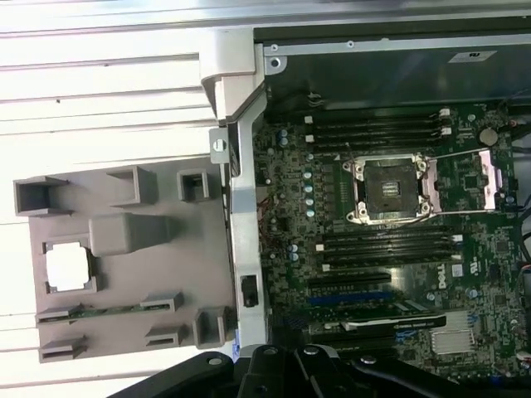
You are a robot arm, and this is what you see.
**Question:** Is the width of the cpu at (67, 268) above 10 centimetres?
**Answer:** no

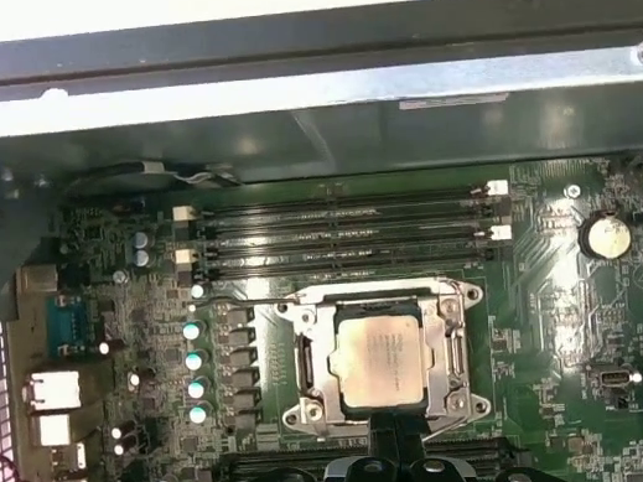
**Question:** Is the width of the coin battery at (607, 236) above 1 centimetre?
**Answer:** yes

